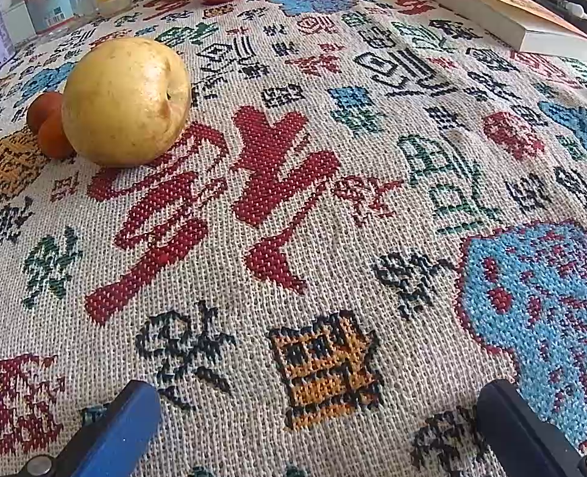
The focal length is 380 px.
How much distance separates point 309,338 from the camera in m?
0.12

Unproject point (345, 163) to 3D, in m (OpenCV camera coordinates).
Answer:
(0.023, -0.034, 0.167)

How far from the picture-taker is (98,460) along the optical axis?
0.07 meters

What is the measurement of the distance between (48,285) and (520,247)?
0.654 ft

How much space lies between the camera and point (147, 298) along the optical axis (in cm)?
13.0

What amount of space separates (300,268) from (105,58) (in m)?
0.12

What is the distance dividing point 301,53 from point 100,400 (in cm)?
23.6

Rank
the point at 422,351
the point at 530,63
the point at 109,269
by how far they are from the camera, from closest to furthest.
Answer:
the point at 422,351 → the point at 109,269 → the point at 530,63

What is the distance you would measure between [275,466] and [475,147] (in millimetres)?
166

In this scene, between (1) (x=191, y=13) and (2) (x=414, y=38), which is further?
(1) (x=191, y=13)

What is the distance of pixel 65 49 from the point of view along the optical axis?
32.6 cm

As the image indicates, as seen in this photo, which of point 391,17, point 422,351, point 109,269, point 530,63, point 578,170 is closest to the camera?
point 422,351

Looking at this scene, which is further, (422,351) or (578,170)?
(578,170)

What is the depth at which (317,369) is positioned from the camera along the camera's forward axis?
0.11m

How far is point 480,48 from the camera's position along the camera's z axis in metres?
0.25

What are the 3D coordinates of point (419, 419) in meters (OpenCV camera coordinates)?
(0.037, 0.053, 0.097)

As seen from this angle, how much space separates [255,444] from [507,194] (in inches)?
5.77

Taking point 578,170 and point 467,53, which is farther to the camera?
point 467,53

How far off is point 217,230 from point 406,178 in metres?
0.08

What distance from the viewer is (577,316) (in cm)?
11.3

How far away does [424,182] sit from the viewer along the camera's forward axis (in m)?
0.15

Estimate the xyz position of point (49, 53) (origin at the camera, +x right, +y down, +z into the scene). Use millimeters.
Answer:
(-286, -223, 332)

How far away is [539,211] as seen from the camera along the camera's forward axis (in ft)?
0.48
